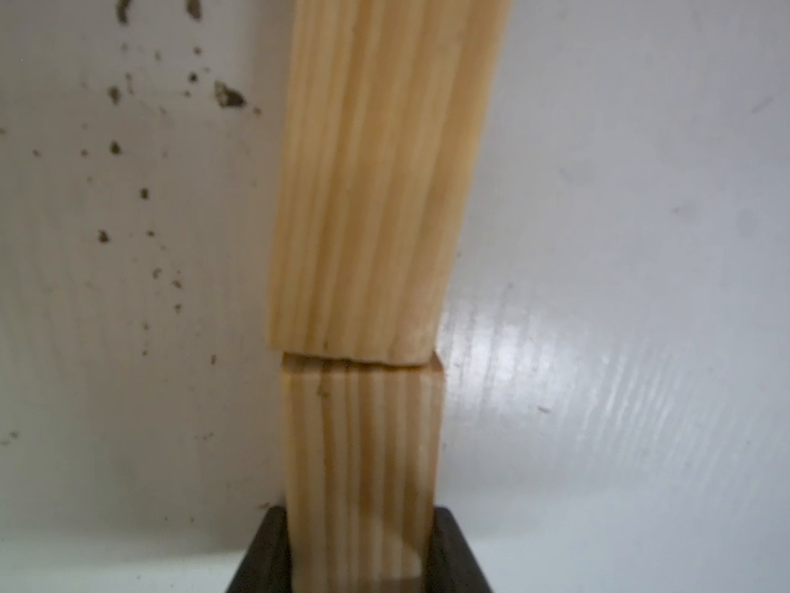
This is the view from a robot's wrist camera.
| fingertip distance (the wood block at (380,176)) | 8 cm |
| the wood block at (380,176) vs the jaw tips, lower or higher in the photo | higher |
